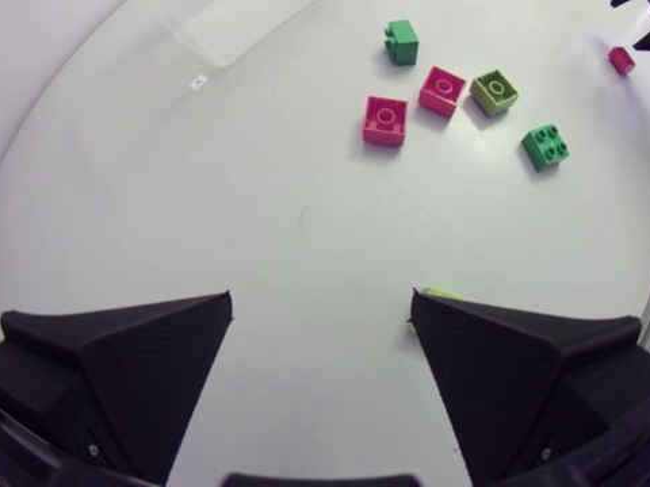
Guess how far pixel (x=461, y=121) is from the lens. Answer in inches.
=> 8.9 in
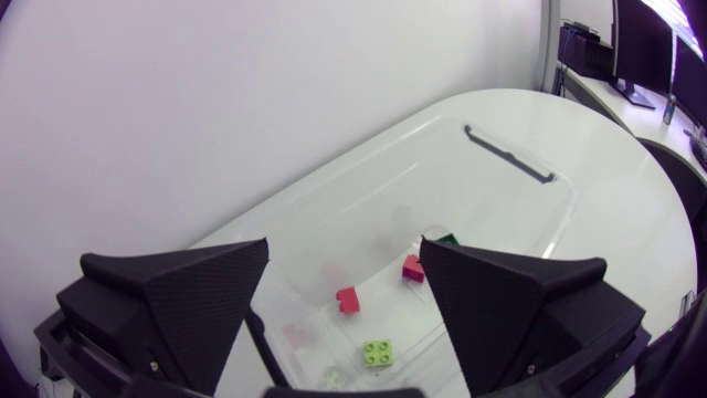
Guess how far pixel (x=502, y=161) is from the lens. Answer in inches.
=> 9.3 in
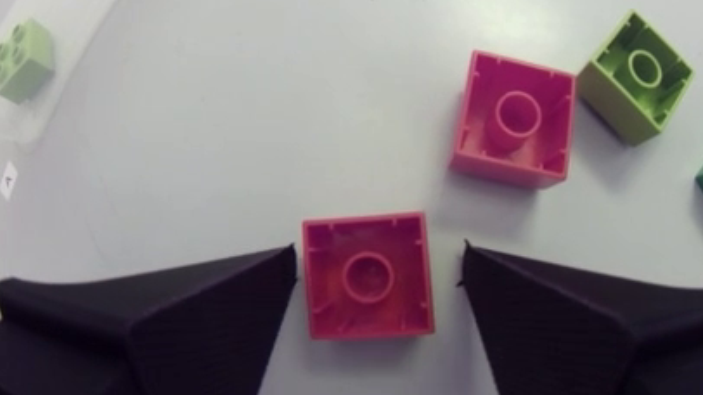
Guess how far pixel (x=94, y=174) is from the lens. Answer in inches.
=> 5.6 in
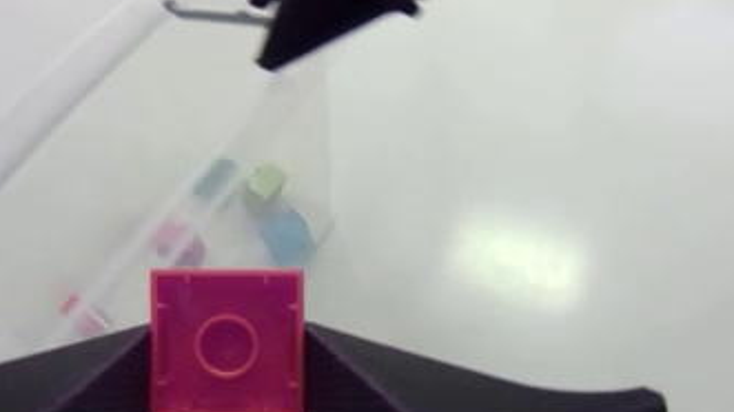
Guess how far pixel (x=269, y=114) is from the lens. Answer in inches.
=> 9.0 in
